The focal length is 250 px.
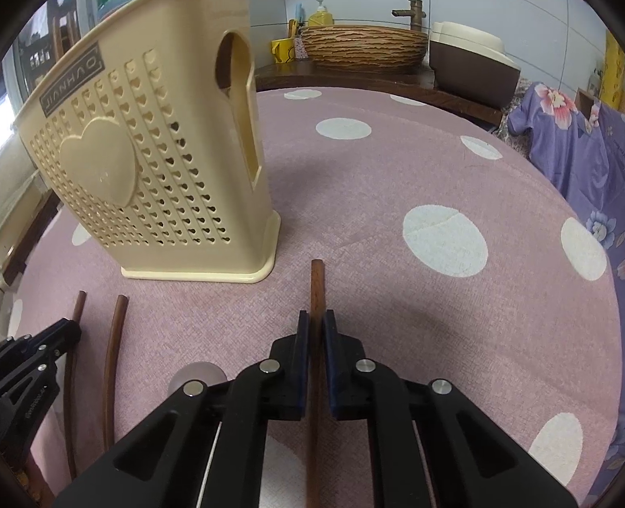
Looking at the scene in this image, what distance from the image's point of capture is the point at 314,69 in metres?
0.579

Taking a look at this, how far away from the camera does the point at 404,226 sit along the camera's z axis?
0.171m

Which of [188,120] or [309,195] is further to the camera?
[309,195]

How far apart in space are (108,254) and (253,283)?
16.2 centimetres

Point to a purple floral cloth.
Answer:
(590, 156)

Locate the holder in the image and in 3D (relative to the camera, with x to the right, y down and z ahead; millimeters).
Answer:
[155, 156], at (-62, -39, 78)

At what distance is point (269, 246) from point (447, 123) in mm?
332

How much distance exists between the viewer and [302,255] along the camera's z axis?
16.1cm

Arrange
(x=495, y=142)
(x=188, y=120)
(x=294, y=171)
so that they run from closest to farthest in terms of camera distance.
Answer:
(x=188, y=120)
(x=294, y=171)
(x=495, y=142)

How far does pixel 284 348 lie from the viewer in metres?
0.088

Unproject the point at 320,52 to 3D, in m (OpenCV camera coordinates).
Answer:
(0.021, -0.551, 0.508)

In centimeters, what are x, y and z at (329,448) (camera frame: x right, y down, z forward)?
(0.8, 9.2, 9.0)

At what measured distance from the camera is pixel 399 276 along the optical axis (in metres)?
0.146

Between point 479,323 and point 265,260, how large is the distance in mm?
139

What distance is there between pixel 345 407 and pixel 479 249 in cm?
15.4

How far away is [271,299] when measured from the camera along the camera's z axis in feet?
0.468

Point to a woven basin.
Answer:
(364,44)

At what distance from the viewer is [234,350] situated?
124 millimetres

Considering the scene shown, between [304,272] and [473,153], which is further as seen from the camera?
[473,153]

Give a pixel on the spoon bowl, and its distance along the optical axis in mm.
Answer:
(200,371), 115 mm

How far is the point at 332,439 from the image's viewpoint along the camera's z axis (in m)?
0.092
